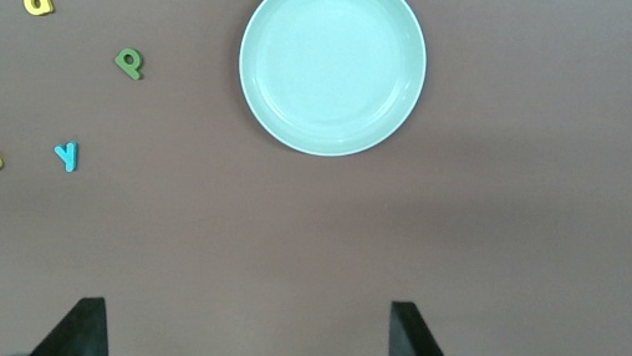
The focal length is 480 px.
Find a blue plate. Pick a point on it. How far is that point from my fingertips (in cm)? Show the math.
Where the fingertips would meet: pixel (252, 311), depth ≈ 16.4 cm
Blue plate: pixel (332, 52), depth ≈ 52.8 cm
Forward = object depth - fingertip depth = 52.8 - 16.4 = 36.4 cm
Right of the fingertips ≈ 6.4 cm
Down from the fingertips ≈ -15.1 cm
Distance = sqrt(forward^2 + right^2 + down^2) = sqrt(36.4^2 + 6.4^2 + (-15.1)^2) = 39.9 cm
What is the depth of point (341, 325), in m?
0.618
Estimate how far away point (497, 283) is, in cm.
60.4
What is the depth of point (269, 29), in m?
0.516
